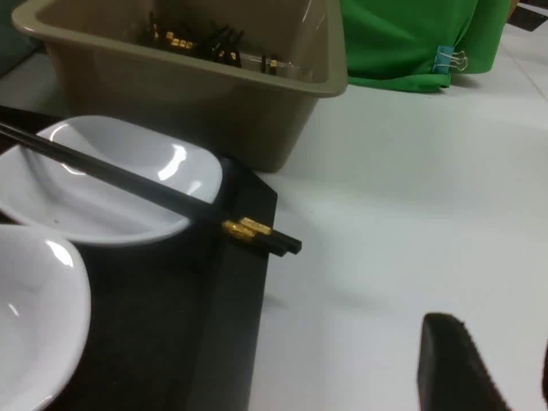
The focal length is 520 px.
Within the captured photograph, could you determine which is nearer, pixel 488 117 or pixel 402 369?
pixel 402 369

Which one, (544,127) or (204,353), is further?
(544,127)

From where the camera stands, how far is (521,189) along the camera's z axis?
0.48 m

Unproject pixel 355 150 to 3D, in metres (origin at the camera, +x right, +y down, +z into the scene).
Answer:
(0.077, -0.052, 0.488)

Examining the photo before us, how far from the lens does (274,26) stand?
0.60 m

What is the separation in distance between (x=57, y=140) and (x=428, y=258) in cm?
26.7

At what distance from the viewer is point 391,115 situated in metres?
0.57

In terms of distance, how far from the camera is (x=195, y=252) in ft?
1.08

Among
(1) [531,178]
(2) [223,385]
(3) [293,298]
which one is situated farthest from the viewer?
(1) [531,178]

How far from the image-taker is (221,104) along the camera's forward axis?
373 millimetres

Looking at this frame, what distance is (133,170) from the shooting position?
0.37 m

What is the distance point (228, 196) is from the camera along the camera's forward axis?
34.6 centimetres

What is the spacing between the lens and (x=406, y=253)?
37.3 centimetres

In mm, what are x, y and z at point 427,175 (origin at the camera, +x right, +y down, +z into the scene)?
(143, -28, 474)

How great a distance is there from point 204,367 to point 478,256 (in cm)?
24.0

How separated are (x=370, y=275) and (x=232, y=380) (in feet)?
0.47

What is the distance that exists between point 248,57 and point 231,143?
0.23 m

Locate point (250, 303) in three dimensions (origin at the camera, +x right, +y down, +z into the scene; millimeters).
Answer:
(-12, 52, 273)

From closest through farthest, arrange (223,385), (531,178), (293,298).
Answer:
(223,385)
(293,298)
(531,178)

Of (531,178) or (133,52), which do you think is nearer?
(133,52)

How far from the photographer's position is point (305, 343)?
0.955ft

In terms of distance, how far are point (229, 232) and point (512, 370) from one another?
0.19 meters

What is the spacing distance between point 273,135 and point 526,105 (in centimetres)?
45.1
